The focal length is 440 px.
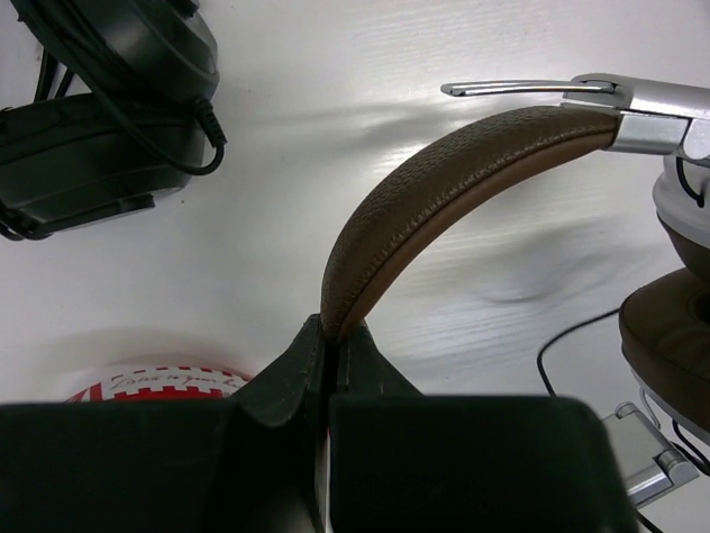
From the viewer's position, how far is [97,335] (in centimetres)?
25.6

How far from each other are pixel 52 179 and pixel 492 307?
0.225 metres

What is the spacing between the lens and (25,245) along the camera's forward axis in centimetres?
23.9

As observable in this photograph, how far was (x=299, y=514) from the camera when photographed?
0.068 m

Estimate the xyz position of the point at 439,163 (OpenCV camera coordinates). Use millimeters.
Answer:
(20, -24, 103)

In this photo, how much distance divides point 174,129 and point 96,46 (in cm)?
3.6

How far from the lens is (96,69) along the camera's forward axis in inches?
6.03

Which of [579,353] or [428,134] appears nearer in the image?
[428,134]

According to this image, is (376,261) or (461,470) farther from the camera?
(376,261)

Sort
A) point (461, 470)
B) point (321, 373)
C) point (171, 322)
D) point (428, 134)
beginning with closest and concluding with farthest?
1. point (461, 470)
2. point (321, 373)
3. point (428, 134)
4. point (171, 322)

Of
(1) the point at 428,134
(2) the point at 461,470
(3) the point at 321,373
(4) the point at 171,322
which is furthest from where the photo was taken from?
(4) the point at 171,322

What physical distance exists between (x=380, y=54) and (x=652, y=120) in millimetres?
149

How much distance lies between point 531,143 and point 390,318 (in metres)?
0.174

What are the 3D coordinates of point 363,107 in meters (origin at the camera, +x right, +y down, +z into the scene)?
(0.004, -0.082, 0.227)

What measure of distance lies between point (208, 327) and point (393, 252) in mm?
185

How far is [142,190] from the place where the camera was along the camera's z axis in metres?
0.177

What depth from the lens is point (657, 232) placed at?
253mm

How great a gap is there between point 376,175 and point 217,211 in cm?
8.8

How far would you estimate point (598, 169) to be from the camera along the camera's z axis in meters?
0.241

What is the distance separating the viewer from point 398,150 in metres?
0.233

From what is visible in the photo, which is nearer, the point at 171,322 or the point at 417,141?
the point at 417,141

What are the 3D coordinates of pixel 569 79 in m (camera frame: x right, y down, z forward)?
(0.111, -0.097, 0.226)

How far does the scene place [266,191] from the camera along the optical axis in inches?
9.30
